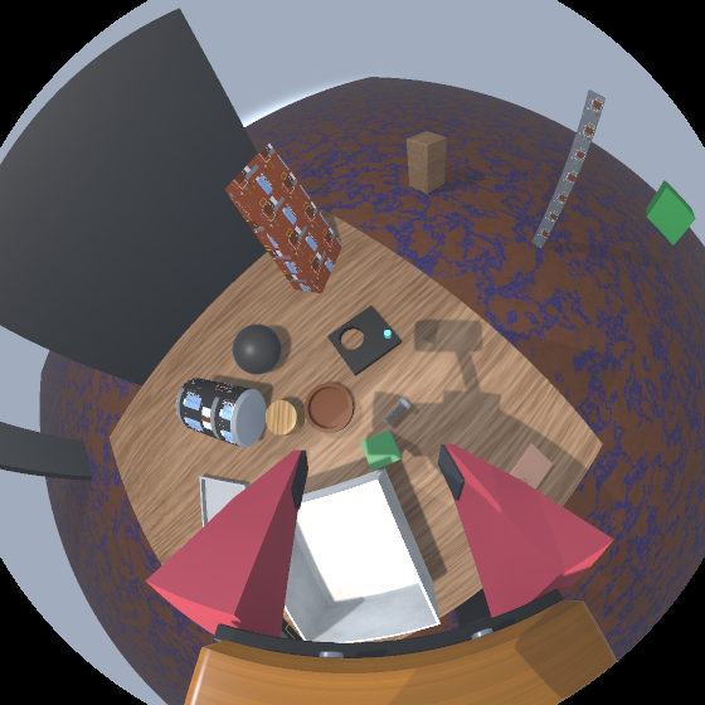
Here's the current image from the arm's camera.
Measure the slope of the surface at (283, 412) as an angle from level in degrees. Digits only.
0
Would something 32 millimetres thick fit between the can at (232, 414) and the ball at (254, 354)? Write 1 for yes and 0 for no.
0
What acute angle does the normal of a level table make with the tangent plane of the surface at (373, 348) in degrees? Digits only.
90
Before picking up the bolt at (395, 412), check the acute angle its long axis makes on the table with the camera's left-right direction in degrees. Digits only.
43
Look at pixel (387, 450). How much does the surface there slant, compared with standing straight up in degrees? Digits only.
90
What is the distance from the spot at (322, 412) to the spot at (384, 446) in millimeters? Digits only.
93
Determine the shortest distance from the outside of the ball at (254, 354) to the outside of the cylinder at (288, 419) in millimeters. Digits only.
41
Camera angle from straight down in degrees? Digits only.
22
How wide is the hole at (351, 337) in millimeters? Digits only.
32
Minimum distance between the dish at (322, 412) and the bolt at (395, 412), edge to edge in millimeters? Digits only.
38
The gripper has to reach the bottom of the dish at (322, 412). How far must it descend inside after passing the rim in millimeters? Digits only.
8
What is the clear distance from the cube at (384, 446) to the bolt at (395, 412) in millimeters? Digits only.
7
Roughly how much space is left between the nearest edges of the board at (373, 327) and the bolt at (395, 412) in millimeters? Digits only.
57
